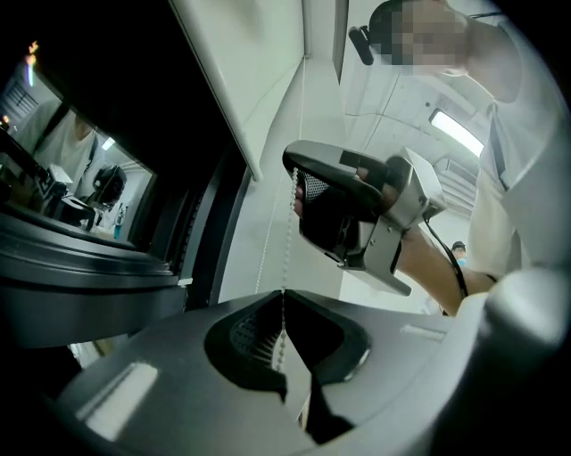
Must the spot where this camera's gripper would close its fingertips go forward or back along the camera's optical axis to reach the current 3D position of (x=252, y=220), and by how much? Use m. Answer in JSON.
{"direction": "forward", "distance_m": 0.166}

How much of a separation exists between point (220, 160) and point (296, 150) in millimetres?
181

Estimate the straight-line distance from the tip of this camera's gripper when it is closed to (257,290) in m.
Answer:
0.157

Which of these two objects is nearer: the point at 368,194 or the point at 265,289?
the point at 368,194

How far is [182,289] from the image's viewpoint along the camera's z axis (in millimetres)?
188

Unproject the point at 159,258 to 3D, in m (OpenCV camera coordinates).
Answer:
(-0.213, 0.055, 0.179)

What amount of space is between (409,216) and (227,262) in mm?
288

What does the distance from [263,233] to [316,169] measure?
0.571 ft

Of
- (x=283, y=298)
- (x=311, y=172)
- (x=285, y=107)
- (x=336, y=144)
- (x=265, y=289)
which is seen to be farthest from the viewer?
(x=285, y=107)

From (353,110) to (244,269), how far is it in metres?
1.968

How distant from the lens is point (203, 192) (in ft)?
0.700

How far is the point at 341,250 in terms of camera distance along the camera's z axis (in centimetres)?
15.3

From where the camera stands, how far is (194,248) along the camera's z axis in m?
0.204

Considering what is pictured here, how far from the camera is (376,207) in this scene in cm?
11.7

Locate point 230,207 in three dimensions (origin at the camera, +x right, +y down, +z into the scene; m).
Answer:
(-0.102, -0.038, 0.250)

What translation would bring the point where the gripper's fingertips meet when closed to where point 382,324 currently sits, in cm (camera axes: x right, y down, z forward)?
(3.8, -0.8, -6.4)

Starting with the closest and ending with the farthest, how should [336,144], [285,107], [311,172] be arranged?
[311,172], [336,144], [285,107]

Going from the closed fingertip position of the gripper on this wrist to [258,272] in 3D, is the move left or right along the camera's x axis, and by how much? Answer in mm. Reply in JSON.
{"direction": "left", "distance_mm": 56}

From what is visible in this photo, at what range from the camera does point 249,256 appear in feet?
0.842

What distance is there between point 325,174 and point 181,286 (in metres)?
0.272

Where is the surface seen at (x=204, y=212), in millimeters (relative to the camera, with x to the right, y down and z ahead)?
(-141, -26, 221)

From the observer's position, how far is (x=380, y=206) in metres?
0.113

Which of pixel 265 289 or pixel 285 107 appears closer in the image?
pixel 265 289

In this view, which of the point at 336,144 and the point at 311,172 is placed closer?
the point at 311,172

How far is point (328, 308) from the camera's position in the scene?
7.0 cm

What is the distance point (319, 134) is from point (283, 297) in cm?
39.9

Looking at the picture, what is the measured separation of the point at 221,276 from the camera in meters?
0.238
